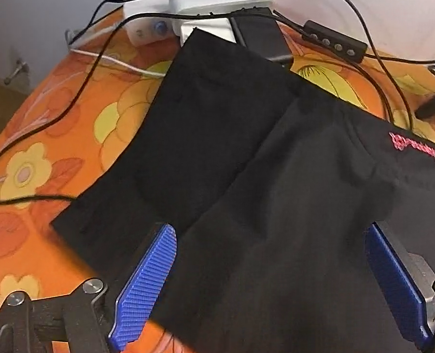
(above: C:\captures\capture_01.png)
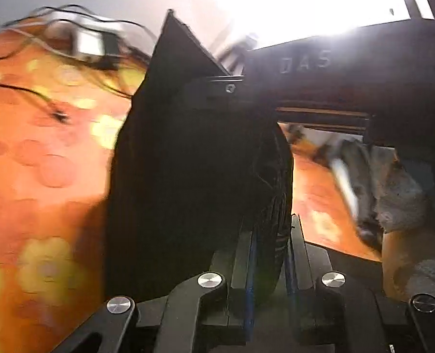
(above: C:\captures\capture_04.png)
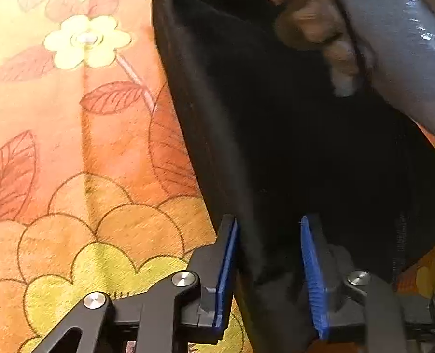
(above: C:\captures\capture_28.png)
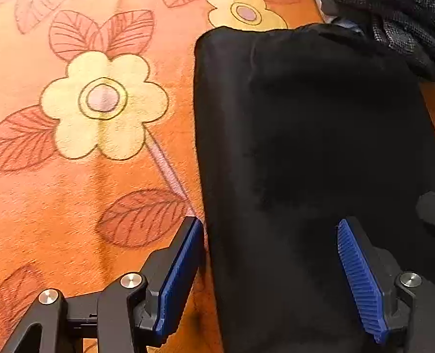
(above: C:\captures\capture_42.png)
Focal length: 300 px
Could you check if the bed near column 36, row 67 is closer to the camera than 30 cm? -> yes
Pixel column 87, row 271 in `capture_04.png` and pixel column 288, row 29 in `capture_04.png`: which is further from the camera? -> Farther: pixel column 288, row 29 in `capture_04.png`
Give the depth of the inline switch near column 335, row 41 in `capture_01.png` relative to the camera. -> The camera is 24.2 cm from the inline switch near column 335, row 41 in `capture_01.png`.
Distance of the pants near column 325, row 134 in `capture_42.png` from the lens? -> Roughly 13.7 cm.
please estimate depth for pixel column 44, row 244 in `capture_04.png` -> 25.2 cm or so.
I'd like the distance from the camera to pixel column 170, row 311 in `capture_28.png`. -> I'd say 6.9 cm.
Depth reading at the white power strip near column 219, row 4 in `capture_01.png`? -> Maybe 21.5 cm.
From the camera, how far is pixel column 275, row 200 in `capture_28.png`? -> Around 11.9 cm.
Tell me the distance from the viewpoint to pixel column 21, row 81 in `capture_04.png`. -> I'd estimate 37.0 cm.
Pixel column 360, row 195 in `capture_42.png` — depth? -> Its depth is about 12.9 cm.
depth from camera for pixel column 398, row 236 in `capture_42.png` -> 12.6 cm from the camera.
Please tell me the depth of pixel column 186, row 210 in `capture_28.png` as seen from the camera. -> Approximately 14.3 cm.
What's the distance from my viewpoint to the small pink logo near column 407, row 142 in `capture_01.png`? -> Roughly 19.4 cm from the viewpoint.
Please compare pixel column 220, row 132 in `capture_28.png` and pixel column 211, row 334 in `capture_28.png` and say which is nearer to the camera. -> Pixel column 211, row 334 in `capture_28.png` is closer.
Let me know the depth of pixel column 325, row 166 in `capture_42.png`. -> Maybe 13.1 cm.
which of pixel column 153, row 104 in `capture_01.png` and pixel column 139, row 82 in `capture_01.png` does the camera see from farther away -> My answer is pixel column 139, row 82 in `capture_01.png`.
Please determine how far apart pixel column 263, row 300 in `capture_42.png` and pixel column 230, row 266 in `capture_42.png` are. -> It comes to 1.9 cm.
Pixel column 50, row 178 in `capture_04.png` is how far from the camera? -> Around 30.4 cm.
